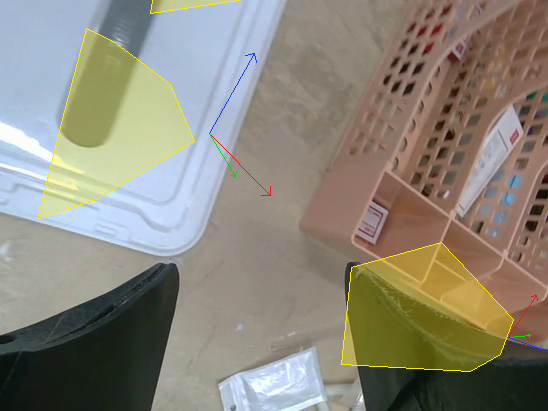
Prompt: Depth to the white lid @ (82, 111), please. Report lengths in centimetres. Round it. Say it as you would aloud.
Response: twenty-seven centimetres

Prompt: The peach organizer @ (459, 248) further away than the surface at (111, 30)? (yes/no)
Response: yes

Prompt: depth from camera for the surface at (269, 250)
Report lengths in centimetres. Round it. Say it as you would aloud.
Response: thirty-four centimetres

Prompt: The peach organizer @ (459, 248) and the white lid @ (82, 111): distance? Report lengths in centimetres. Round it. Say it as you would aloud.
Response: thirty-six centimetres

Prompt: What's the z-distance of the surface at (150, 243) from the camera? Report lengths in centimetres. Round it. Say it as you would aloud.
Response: twenty-nine centimetres

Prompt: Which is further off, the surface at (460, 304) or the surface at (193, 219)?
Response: the surface at (460, 304)

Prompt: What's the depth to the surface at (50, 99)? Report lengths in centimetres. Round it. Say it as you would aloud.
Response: twenty-six centimetres

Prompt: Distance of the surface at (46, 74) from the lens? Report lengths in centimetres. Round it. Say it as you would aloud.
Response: twenty-six centimetres

